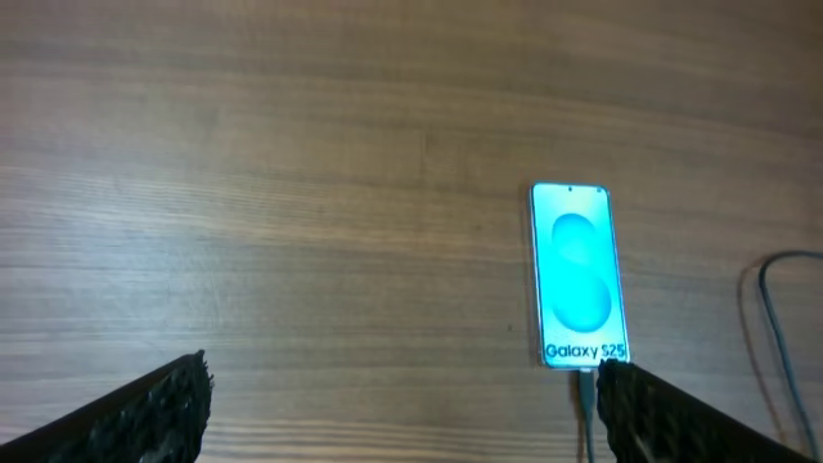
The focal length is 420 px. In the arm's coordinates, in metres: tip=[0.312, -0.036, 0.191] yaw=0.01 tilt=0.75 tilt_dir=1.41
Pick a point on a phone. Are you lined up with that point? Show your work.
Phone: at (581, 315)
Where the gripper would land if lowered straight down: (364, 361)
Gap right in the picture ≈ 0.164 m
Gap up in the picture ≈ 0.034 m
Picture right, in the arm's axes = (cos(yaw), sin(yaw)) = (cos(0.01), sin(0.01)) = (1.000, 0.010)
Picture up, in the arm's axes = (-sin(yaw), cos(yaw)) = (-0.010, 1.000)
Move = gap right × picture right + gap up × picture up = 0.164 × (1.000, 0.010) + 0.034 × (-0.010, 1.000) = (0.164, 0.036) m
Goal = tip + move = (0.312, -0.036) + (0.164, 0.036) = (0.476, 0.000) m
Distance to move = √(0.164² + 0.036²) = 0.168 m
Lined up (within 0.02 m)? 0.168 ≥ 0.02, so no
